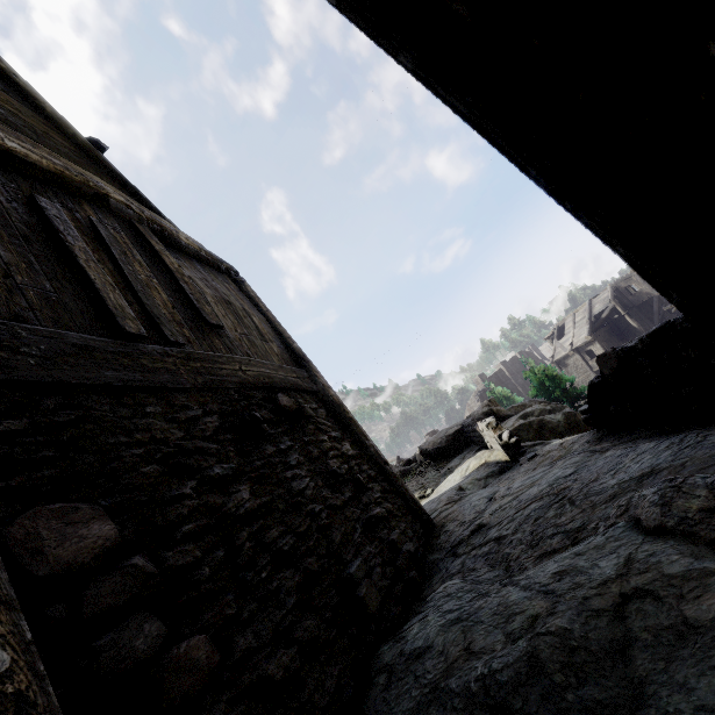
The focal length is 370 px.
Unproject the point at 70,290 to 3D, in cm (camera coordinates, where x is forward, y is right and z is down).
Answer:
(267, -206, -48)

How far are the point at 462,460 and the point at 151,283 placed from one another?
972 centimetres

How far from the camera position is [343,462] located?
4.51 meters

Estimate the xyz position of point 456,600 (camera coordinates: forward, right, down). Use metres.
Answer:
(2.51, 0.66, 1.64)

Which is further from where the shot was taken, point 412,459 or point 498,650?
point 412,459

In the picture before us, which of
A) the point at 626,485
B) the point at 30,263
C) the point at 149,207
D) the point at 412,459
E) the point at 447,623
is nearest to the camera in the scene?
the point at 447,623

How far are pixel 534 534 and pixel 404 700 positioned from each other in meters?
1.75

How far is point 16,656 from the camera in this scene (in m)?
0.96

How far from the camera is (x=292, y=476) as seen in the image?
11.2 feet

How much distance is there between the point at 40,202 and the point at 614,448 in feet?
18.6

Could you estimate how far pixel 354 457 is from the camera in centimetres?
490

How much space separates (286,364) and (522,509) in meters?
3.44

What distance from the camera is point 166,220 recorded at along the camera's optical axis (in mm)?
5603

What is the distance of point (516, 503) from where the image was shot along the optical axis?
13.1 ft

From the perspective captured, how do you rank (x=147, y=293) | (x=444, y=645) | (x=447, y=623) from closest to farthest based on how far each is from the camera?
1. (x=444, y=645)
2. (x=447, y=623)
3. (x=147, y=293)

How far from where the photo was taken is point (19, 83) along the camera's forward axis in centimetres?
418

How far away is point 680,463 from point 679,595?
1.42m

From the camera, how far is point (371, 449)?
5.44 metres

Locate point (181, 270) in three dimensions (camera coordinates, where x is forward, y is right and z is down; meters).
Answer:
(4.26, -2.01, -1.00)

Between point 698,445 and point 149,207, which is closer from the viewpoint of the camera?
point 698,445

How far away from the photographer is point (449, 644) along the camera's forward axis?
2.01m

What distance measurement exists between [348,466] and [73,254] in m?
3.40

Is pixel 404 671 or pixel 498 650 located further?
pixel 404 671
